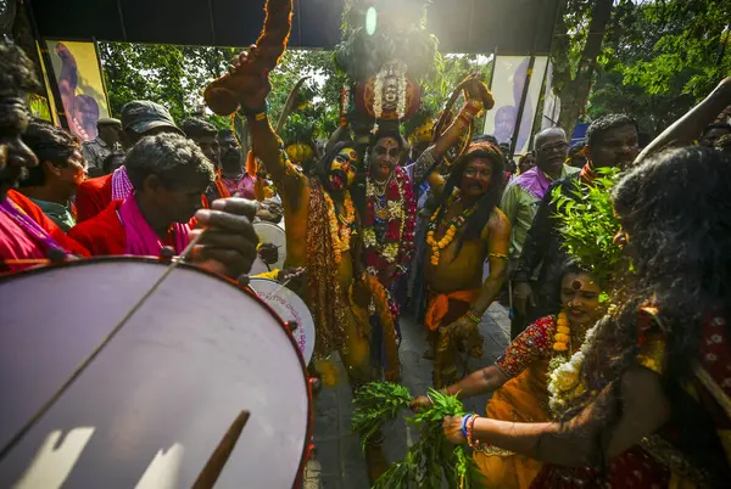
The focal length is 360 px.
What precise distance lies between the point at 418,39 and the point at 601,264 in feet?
7.65

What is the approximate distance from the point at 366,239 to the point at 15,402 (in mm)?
2691

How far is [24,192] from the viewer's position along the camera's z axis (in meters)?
2.48

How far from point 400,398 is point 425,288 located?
1.92m

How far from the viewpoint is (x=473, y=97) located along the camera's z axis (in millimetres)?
3531

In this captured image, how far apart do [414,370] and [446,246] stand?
1.55 m

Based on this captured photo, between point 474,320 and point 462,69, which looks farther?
point 462,69

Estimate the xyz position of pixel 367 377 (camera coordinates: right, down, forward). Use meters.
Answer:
(0.02, 1.18, 3.22)

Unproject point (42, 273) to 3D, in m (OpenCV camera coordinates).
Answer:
(-0.67, 0.06, 0.76)

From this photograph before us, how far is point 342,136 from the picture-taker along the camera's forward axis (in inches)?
128

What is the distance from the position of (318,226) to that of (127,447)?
2.33 m

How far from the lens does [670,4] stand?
8141 mm

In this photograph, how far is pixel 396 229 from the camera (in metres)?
3.39

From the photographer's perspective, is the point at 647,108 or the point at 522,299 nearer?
the point at 522,299

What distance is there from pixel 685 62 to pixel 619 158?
1057 cm

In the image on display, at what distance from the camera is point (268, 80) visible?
7.63ft

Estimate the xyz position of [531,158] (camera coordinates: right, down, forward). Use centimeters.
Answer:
(345, -178, 754)

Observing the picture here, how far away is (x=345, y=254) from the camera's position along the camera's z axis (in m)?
3.17

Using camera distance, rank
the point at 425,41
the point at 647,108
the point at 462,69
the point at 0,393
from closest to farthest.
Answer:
the point at 0,393 → the point at 425,41 → the point at 462,69 → the point at 647,108

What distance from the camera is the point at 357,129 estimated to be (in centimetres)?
319

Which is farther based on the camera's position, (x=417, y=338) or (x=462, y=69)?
(x=462, y=69)

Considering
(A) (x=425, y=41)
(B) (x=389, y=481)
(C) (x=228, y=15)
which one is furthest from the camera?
(C) (x=228, y=15)

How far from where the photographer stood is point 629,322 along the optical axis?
1.24 metres
